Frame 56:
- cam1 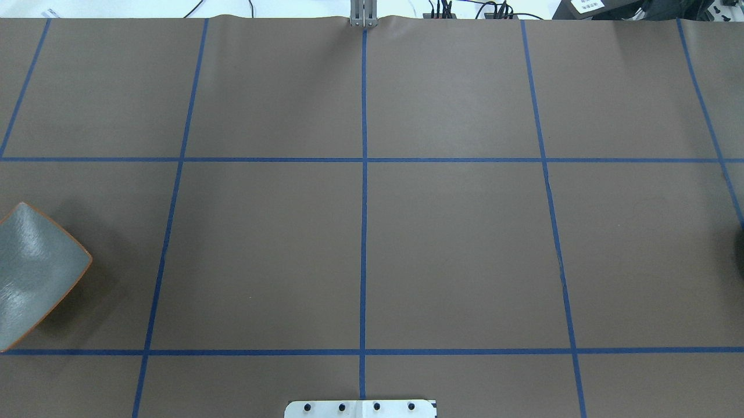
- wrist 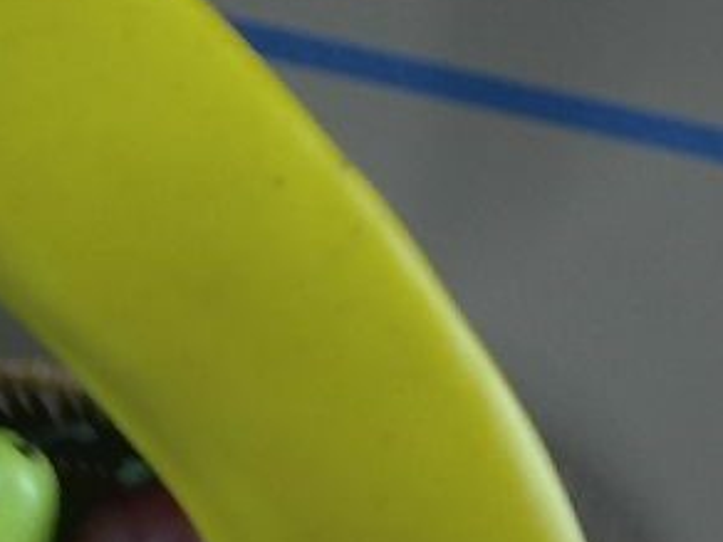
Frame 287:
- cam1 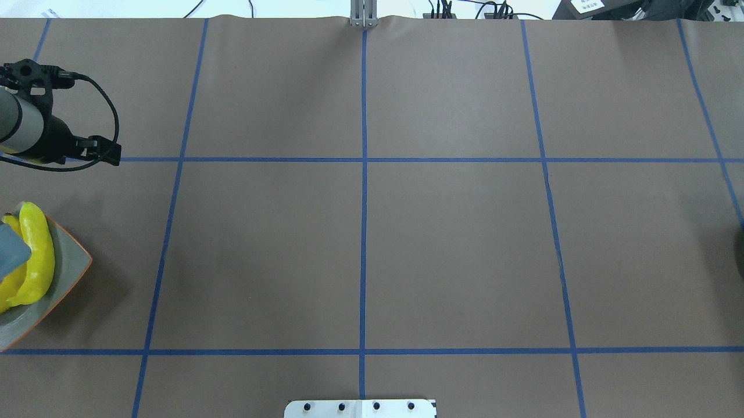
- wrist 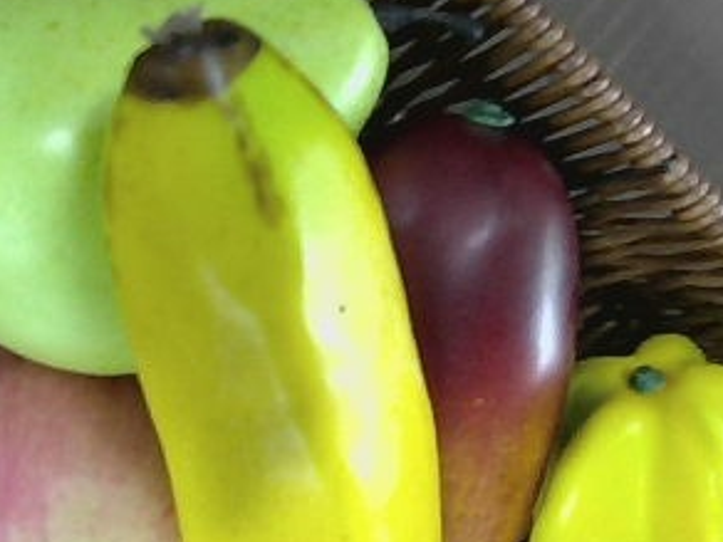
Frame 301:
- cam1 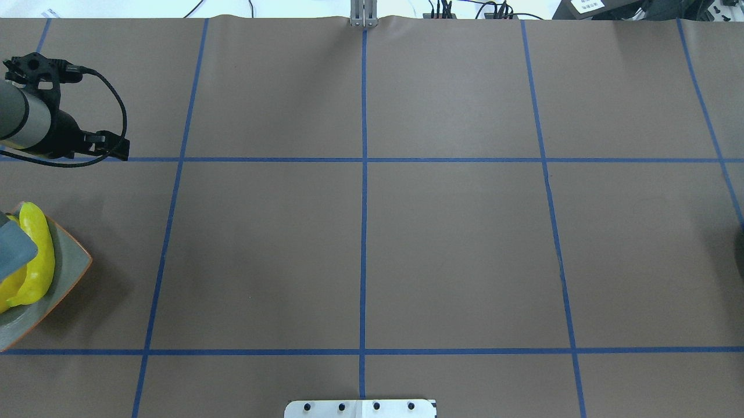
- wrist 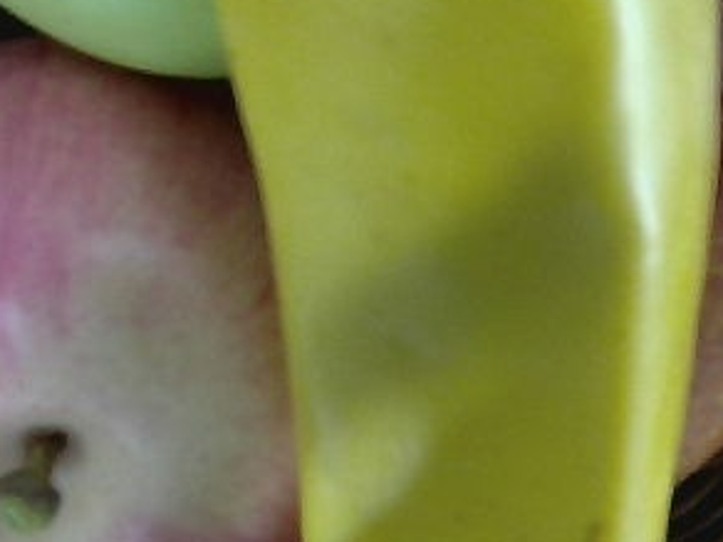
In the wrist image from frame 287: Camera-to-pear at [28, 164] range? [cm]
16.9 centimetres
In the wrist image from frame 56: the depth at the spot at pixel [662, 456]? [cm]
35.1 centimetres
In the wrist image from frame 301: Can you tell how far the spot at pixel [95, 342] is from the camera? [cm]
12.3 centimetres
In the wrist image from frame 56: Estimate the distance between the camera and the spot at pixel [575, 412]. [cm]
34.9 centimetres
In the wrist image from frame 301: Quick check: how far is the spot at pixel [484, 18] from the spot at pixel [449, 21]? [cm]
0.2 centimetres
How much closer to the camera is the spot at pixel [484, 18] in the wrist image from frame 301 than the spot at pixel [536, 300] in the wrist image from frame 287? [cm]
13.5 centimetres
